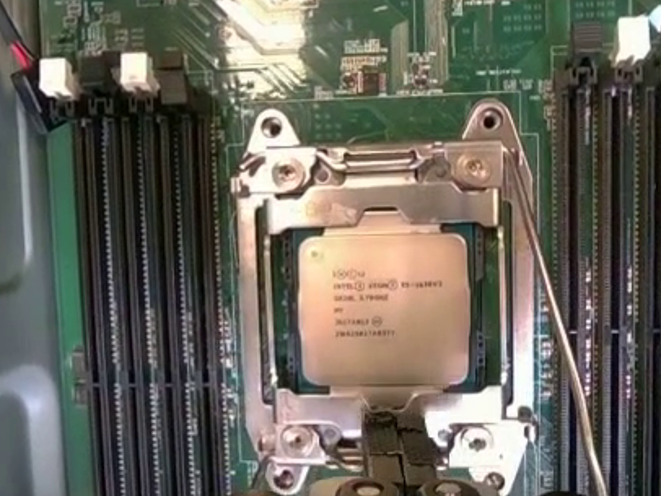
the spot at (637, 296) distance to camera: 16 centimeters.
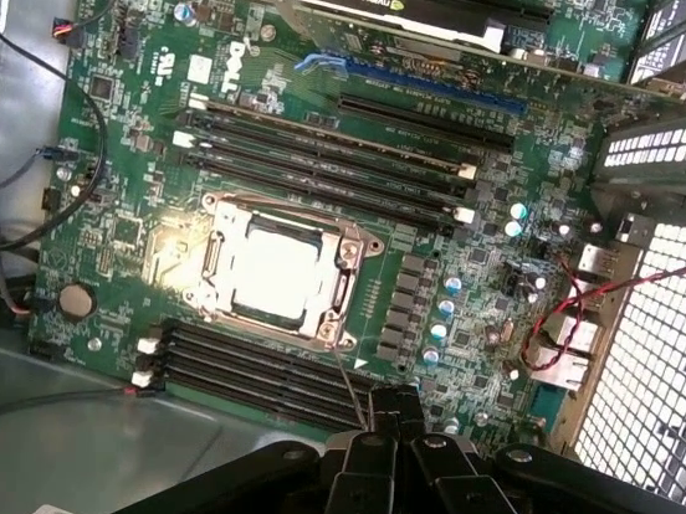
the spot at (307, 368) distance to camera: 28 centimeters.
